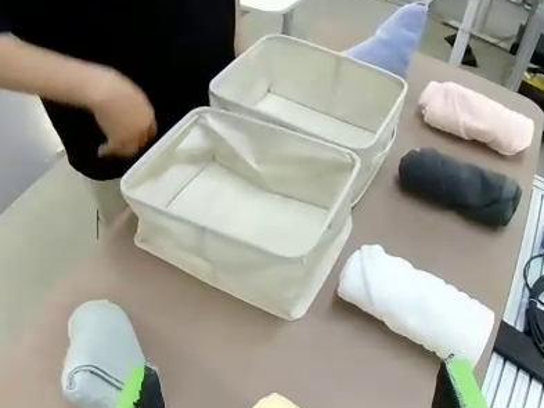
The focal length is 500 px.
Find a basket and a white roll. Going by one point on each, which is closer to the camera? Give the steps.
Basket: at (240, 199), depth ~ 79.2 cm
White roll: at (421, 307), depth ~ 62.6 cm
Depths: 62.6 < 79.2
Answer: white roll
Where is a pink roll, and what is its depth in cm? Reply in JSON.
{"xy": [451, 109], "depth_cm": 90.3}
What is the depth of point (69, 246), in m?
1.78
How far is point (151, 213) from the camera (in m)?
0.64
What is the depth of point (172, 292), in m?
0.69
